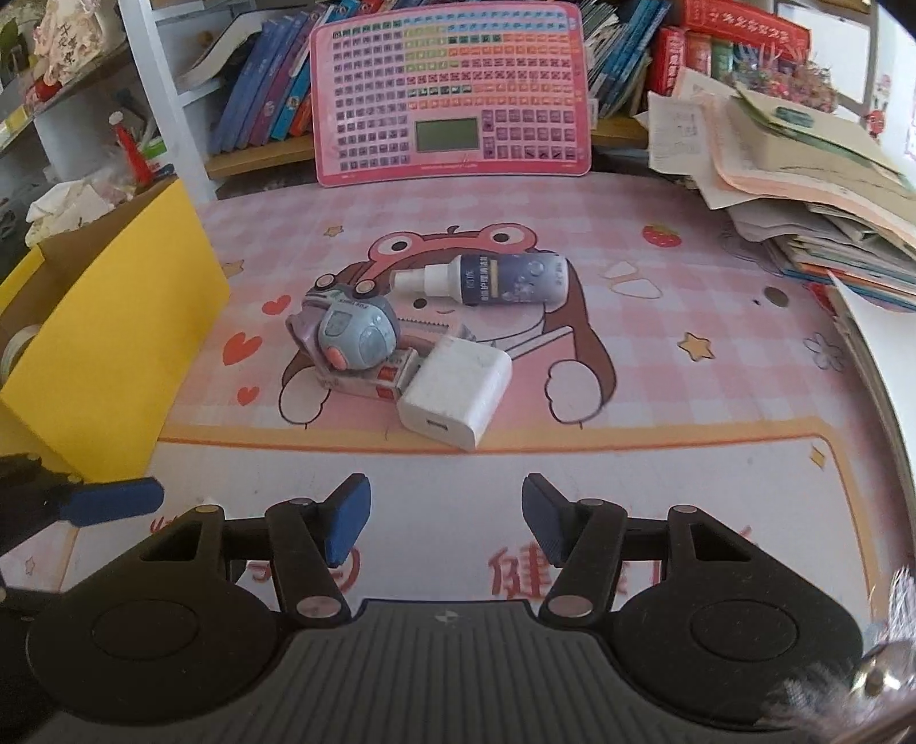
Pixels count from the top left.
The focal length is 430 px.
Camera distance of the pink toy keyboard? [millimetres] Tell me briefly. Not visible? Then just say "None".
Answer:
The camera is 388 millimeters from the pink toy keyboard.
Where in the image do you see a blue-grey toy, and how far from the camera (in millimetres)? Not visible? Then just say "None".
Answer:
(x=355, y=335), 214 millimeters
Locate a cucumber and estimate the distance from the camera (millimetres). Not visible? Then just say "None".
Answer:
None
At which pixel can you see the dark-labelled spray bottle, and how far away, in millimetres? Not visible? Then just say "None".
Answer:
(x=498, y=281), 265 millimeters
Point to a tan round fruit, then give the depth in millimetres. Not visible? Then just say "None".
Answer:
None
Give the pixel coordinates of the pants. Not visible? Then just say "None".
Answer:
None
